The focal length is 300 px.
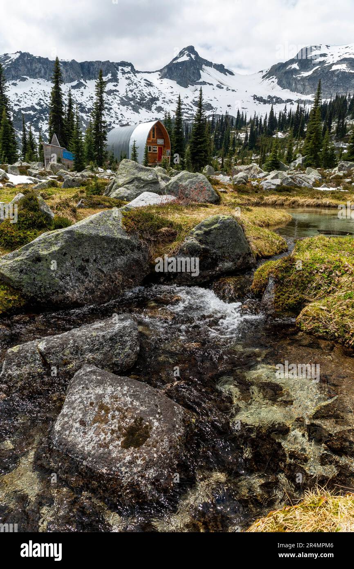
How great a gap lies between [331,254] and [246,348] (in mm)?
4280

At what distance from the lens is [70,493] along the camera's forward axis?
372 centimetres

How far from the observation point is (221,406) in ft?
17.2

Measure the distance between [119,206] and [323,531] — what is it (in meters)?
18.0

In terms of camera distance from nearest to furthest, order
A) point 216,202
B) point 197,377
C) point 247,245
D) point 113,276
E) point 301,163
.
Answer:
point 197,377
point 113,276
point 247,245
point 216,202
point 301,163

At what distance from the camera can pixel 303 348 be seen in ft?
22.3

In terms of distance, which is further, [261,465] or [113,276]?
[113,276]

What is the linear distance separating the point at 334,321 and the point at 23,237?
11298mm

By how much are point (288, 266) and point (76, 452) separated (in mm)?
7240

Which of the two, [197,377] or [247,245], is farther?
[247,245]

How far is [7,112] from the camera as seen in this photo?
192ft

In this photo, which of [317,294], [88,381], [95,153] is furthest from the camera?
[95,153]

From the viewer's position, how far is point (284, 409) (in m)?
5.06

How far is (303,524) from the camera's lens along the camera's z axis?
10.1 ft

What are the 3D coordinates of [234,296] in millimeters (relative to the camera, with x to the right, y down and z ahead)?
(1846, 374, 9664)

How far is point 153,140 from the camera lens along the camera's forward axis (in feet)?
229

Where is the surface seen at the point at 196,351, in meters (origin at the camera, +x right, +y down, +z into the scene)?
(0.45, 1.53, 6.87)

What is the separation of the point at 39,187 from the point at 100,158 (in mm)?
39063

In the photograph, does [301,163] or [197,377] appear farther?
[301,163]

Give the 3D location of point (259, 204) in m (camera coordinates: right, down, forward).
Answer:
(8.64, -8.30, 31.39)

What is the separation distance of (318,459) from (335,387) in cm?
169

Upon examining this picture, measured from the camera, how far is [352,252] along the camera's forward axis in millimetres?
9242

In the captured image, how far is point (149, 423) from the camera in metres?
4.32
